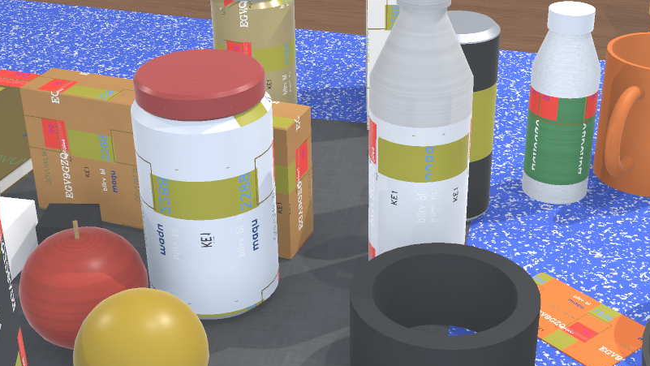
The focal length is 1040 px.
How much distance separates the camera from the spot at pixel x=268, y=247, in meters? A rough figure will do. Answer: Maybe 0.60 metres.
How much distance separates the camera from the bottle at pixel x=562, y=107, in meters? A rough figure will do. Answer: Maybe 0.69 metres.
How much distance separates the camera from the jar at pixel x=207, y=179, in meters? A rough figure will do. Answer: Maybe 0.55 metres.
